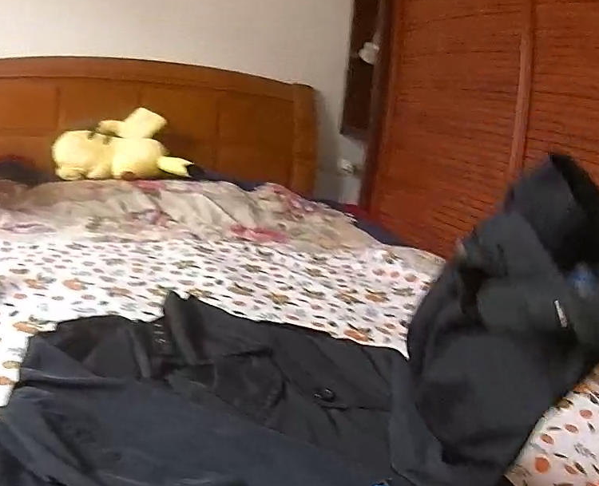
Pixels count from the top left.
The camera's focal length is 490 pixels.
How far does the camera sit from the point at (517, 480)? (in metres) Leave out the unit. Answer: 0.44
What's the camera depth reading for the point at (256, 136)? (in metres) Leave out the unit. Answer: 2.05
Does the point at (281, 35) lie farther from the camera than the point at (247, 255)? Answer: Yes.
Kindly provide the distance between the point at (256, 136) and the point at (45, 323). (in metres) Leave out the unit. Answer: 1.58
